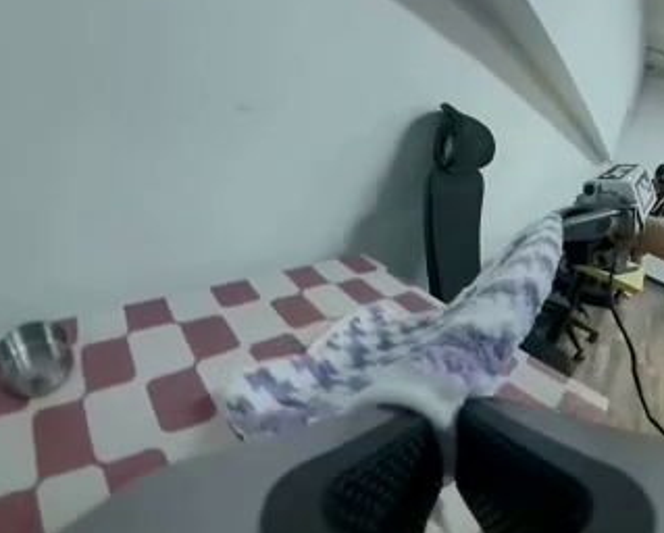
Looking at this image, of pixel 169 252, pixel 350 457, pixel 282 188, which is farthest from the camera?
pixel 282 188

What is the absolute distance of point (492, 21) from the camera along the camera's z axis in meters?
0.702

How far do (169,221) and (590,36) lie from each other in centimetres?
166.8

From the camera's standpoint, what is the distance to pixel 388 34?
22.38 inches

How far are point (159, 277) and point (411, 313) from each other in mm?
445

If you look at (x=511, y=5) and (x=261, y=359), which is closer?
(x=261, y=359)

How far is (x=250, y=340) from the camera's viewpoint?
18.31 inches

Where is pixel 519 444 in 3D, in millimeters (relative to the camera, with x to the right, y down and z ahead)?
(44, 48, 65)

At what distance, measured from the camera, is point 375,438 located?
3.29 inches

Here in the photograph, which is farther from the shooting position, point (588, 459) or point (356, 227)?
point (356, 227)

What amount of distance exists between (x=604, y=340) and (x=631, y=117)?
3587 mm

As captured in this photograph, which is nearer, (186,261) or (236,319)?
(236,319)

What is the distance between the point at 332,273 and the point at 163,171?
35.8cm

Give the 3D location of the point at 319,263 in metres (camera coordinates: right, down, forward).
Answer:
(-0.027, -0.007, 0.698)

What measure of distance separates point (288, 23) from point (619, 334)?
2.967 m

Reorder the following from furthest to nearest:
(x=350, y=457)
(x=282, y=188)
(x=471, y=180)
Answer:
(x=471, y=180) → (x=282, y=188) → (x=350, y=457)

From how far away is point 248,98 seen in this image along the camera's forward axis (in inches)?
19.62

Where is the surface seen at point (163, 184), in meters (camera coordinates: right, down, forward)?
(-0.267, -0.120, 0.487)

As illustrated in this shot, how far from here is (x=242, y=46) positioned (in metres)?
0.447

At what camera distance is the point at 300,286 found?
2.002 ft

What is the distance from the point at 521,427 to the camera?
0.072m

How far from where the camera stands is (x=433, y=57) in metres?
0.670

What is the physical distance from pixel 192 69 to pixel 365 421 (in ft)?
1.708
